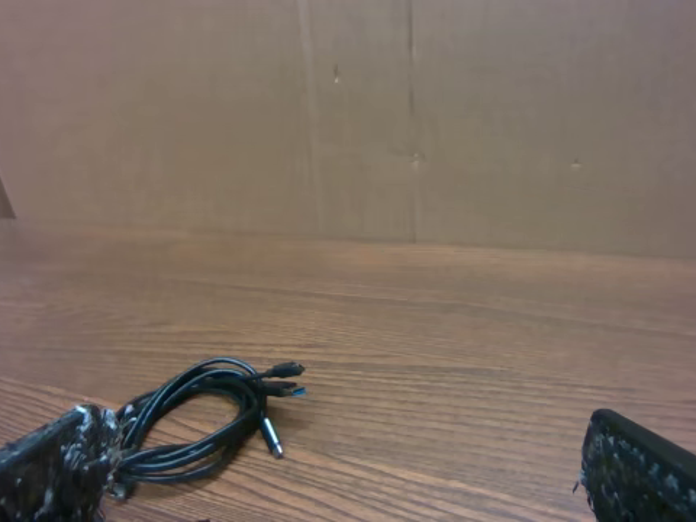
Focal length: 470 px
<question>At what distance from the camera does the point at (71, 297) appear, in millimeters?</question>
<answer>Around 598 millimeters.</answer>
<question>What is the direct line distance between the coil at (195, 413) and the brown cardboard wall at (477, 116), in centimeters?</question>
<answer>Around 44.8 centimeters.</answer>
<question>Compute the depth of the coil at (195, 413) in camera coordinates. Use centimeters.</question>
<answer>Around 38.1 centimeters.</answer>
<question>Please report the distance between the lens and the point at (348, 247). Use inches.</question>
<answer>Around 26.0 inches.</answer>
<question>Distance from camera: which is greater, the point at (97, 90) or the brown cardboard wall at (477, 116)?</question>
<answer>The point at (97, 90).</answer>
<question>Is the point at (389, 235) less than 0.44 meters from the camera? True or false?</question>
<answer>False.</answer>
